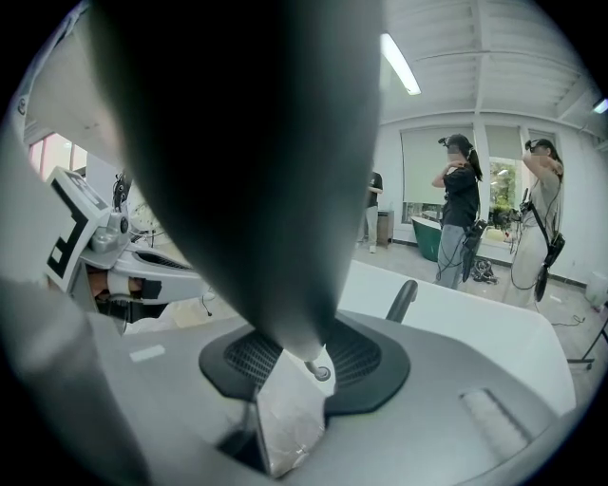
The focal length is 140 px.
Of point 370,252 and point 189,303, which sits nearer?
point 189,303

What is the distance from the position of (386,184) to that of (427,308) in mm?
2958

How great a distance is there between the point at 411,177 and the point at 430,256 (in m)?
1.620

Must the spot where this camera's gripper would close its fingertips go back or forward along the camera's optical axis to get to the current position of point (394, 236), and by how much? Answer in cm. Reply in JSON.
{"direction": "forward", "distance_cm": 273.6}

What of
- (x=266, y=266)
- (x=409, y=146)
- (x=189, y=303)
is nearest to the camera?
(x=266, y=266)

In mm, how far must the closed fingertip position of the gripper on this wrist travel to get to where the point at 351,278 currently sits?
803

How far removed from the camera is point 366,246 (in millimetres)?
2723

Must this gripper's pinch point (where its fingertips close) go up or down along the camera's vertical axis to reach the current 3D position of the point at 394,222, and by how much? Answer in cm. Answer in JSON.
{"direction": "up", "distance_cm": 43.4}

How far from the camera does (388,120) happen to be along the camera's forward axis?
2.141 metres

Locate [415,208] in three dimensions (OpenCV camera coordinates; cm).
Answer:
(224.6, -65.3, 247.7)

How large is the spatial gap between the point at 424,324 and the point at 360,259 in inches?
69.16

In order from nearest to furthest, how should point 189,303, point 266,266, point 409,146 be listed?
point 266,266 < point 189,303 < point 409,146

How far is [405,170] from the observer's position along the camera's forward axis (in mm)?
2423

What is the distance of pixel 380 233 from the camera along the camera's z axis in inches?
101.81

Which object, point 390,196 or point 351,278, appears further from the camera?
point 390,196

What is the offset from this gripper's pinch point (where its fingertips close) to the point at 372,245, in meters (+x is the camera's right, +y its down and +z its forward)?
(1.215, 0.040, 2.333)

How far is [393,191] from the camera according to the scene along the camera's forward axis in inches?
105.52

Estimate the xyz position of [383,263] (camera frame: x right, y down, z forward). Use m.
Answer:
(1.185, 0.356, 2.019)

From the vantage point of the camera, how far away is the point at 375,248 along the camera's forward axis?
2.416 meters

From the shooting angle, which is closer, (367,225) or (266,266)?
(266,266)

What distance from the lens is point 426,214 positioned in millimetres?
2356

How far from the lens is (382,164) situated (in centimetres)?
270.4

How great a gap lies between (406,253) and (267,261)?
2855 mm

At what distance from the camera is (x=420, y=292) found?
581 millimetres

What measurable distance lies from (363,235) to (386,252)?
0.542 meters

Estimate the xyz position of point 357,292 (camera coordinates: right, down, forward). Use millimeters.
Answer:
(294, 299, 758)

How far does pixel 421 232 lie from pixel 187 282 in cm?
267.1
